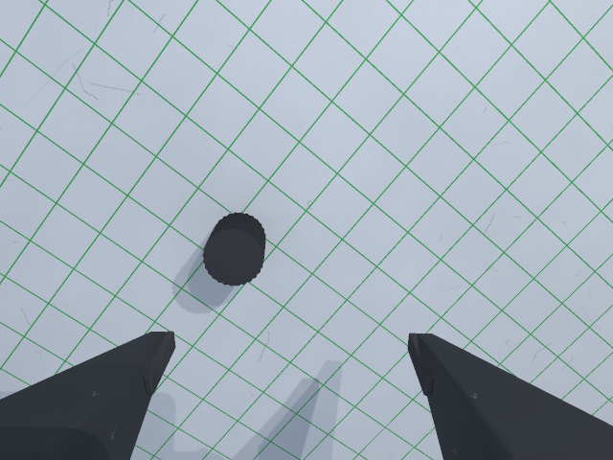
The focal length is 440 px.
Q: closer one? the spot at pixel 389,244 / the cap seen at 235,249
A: The cap seen at 235,249
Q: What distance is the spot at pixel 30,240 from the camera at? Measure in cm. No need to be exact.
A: 15 centimetres
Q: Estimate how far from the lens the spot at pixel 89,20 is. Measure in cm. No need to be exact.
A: 13 centimetres
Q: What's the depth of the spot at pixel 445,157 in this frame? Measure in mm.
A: 152 millimetres
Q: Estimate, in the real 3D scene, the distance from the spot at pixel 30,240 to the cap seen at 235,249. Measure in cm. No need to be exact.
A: 8 centimetres
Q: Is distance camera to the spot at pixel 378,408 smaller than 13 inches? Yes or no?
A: Yes
